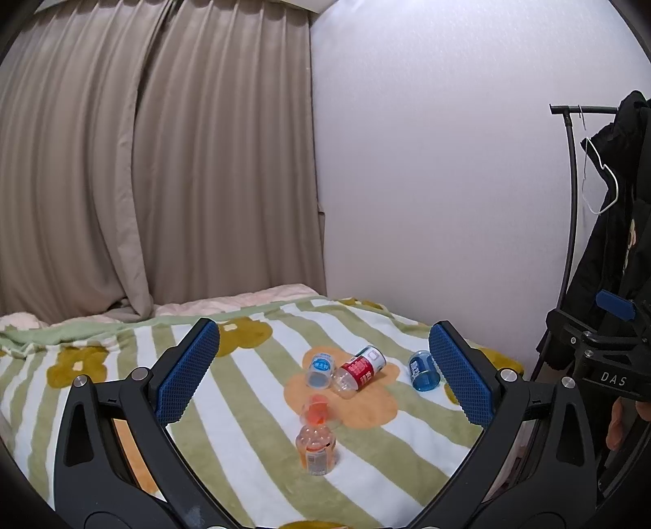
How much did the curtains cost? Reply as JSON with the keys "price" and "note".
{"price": null, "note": "The photo can't show what the curtains cost."}

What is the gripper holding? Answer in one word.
Nothing

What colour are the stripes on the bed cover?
Green and white

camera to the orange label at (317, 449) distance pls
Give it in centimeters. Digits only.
27.3

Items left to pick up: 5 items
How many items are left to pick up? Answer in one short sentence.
There are 5 items left to pick up.

